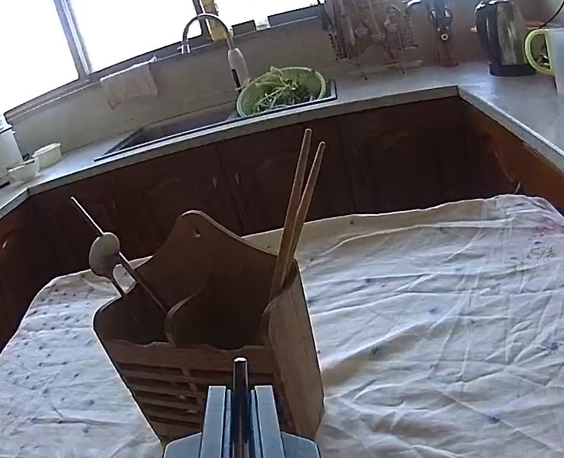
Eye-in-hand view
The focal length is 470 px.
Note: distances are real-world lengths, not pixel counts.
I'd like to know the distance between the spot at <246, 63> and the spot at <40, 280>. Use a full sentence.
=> The distance separating the spot at <246, 63> and the spot at <40, 280> is roughly 1.11 m.
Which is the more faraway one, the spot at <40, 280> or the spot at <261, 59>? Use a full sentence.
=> Of the two, the spot at <40, 280> and the spot at <261, 59>, the farther is the spot at <261, 59>.
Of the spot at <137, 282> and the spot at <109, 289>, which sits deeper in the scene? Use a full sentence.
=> As for the spot at <137, 282> and the spot at <109, 289>, the farther away is the spot at <109, 289>.
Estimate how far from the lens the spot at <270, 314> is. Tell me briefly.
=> The spot at <270, 314> sits 0.28 m from the camera.
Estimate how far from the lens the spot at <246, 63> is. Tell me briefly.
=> The spot at <246, 63> sits 1.74 m from the camera.
